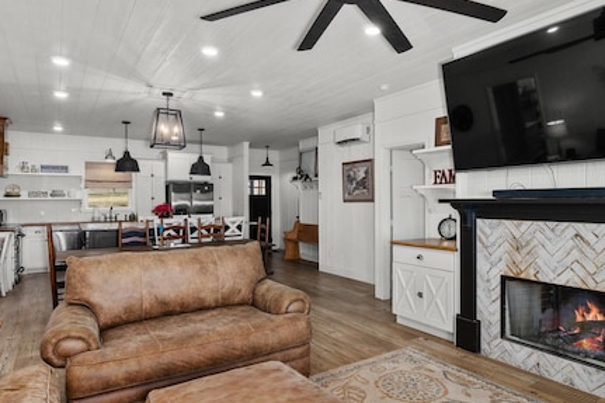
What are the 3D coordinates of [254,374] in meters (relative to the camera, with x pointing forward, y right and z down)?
(2.02, -0.22, 0.83)

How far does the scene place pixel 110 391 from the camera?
2309mm

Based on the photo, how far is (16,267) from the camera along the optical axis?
716 cm

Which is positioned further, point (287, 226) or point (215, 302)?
point (287, 226)

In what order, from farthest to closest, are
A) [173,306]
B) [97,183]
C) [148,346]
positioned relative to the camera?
[97,183]
[173,306]
[148,346]

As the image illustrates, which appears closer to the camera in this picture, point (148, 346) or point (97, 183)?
point (148, 346)

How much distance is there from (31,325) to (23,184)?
4.83 metres

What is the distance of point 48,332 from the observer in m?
2.37

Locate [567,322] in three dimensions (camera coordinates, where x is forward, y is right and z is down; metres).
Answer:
(2.88, 1.98, 0.90)

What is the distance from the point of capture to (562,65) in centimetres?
264

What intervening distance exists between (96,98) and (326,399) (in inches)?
213

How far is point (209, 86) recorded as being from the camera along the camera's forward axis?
512 centimetres

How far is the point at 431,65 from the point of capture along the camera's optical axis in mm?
4061

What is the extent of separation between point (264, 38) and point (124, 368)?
2.67 metres

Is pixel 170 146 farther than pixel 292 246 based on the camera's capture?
No

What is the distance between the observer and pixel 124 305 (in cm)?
293

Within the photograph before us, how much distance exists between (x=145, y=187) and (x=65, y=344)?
279 inches

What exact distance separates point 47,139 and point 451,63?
8070 millimetres

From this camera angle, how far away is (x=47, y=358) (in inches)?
91.0

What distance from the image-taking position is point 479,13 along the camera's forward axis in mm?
2154

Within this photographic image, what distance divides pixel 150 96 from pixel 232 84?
4.09 ft

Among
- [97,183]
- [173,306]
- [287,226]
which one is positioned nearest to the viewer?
[173,306]

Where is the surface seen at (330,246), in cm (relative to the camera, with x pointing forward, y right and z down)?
(725, 52, 79)
